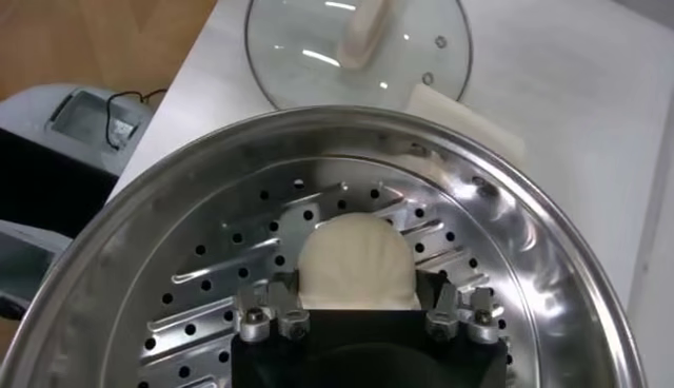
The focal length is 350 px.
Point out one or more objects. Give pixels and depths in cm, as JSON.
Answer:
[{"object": "cover", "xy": [358, 42], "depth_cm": 36.5}]

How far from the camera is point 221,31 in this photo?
41.8cm

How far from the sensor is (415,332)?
0.152 meters

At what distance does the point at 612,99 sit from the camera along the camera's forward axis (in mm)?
457

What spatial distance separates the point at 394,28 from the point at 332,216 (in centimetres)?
30.7

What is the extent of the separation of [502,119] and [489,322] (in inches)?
13.69

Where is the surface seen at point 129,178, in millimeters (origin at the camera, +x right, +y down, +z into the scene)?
(-234, -19, 379)

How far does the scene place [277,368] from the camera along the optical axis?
129 mm

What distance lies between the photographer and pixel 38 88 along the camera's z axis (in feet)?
2.907

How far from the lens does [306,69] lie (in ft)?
1.362

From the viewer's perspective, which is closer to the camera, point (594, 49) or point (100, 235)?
point (100, 235)

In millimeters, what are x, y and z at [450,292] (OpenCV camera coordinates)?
(56, 50, 177)

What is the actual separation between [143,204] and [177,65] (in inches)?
47.54

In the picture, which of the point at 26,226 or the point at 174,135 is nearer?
the point at 174,135

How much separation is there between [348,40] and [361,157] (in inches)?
7.51

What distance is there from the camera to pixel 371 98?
0.416 metres

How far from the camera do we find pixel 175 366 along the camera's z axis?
21.3cm

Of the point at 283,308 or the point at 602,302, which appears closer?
the point at 283,308
